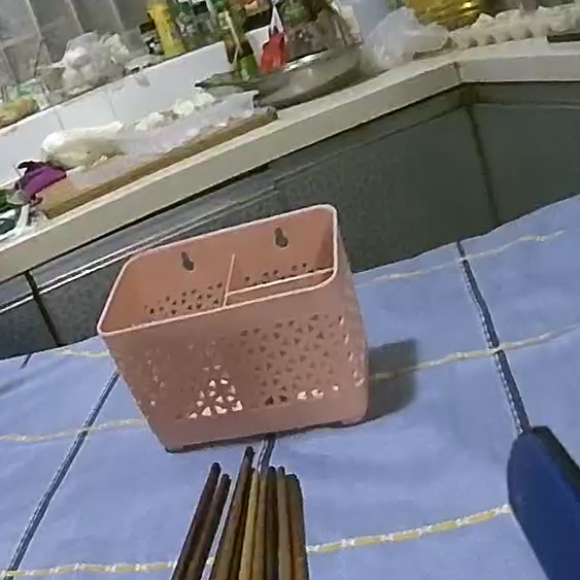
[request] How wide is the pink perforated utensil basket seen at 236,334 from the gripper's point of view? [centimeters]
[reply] 16.3 centimeters
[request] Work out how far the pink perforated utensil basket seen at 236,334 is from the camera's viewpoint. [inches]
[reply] 15.3 inches
